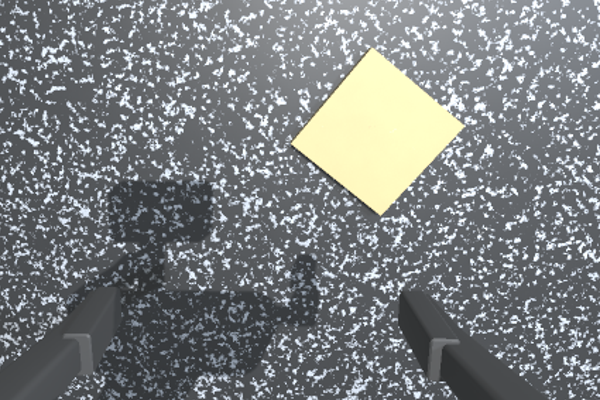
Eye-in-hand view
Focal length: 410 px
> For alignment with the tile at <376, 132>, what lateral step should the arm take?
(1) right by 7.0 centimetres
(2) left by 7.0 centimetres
(1)
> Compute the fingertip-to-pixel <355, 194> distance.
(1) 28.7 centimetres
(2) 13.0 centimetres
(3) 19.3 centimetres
(2)
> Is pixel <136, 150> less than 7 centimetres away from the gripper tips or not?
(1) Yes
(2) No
(2)
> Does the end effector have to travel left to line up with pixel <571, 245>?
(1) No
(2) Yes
(1)
